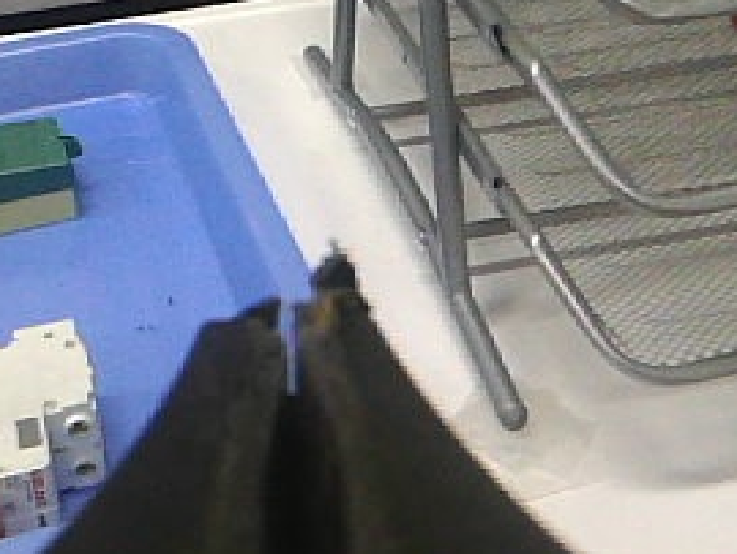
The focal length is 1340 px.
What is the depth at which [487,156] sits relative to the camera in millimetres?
458

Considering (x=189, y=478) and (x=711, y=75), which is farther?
(x=711, y=75)

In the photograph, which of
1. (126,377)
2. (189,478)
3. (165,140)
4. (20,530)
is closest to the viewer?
(189,478)

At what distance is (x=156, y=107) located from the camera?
24.15 inches

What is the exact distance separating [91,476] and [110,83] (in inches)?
9.81

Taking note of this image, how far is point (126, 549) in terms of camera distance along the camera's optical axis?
7.7cm

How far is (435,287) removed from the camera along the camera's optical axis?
1.706ft

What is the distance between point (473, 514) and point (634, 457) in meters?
0.381

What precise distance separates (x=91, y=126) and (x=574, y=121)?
11.73 inches

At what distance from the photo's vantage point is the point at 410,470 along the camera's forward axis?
0.086 metres

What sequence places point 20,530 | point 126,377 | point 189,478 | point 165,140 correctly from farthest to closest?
point 165,140 > point 126,377 > point 20,530 > point 189,478

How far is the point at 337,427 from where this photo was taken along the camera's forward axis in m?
0.093

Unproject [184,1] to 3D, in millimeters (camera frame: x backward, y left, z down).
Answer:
(-713, 100, -149)

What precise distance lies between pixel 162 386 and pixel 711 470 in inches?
7.20

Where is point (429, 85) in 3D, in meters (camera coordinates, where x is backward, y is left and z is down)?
(-0.462, -0.021, -0.066)

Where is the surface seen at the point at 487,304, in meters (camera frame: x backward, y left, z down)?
(-0.513, -0.044, 0.010)

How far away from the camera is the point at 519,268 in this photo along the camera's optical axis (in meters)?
0.530

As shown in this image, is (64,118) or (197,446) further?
(64,118)

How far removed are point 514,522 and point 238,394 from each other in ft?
0.080

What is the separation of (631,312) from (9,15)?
0.372 m

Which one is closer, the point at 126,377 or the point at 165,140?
the point at 126,377

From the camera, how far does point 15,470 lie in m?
0.396

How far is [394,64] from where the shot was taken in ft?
2.113
